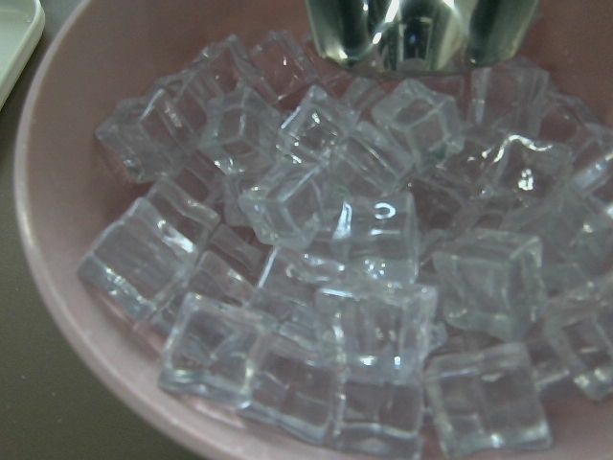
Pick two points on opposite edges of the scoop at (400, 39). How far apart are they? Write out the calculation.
True span ~ 6.0 cm
Edges: (313, 39), (523, 39)
Span in pixels = 523 - 313 = 210 px
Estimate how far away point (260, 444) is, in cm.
10.3
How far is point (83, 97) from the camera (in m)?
0.163
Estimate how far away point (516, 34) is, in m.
0.121
